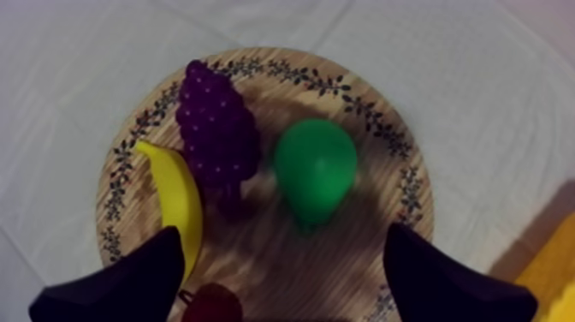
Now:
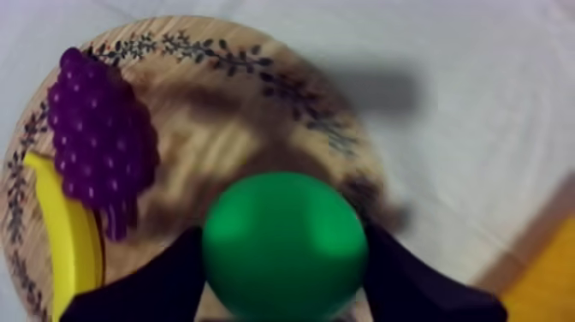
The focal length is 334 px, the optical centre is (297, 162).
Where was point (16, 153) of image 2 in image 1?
[125, 141]
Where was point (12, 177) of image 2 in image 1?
[117, 162]
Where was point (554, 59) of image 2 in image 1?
[555, 92]
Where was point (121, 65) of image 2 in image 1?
[233, 79]
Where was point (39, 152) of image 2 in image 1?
[150, 142]
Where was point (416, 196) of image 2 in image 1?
[449, 191]
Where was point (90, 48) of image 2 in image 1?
[205, 63]
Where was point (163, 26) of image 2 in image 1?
[269, 54]
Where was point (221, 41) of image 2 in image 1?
[314, 70]
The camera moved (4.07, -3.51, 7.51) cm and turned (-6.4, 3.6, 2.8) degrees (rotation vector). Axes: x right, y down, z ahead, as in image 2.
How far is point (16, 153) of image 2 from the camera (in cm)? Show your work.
Same point in image 1: (125, 141)
Lens distortion: too large to triangulate
Depth by eye ≈ 19.5 cm
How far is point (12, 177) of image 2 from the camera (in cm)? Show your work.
Same point in image 1: (117, 162)
Lens distortion: too large to triangulate
Depth by eye ≈ 19.4 cm
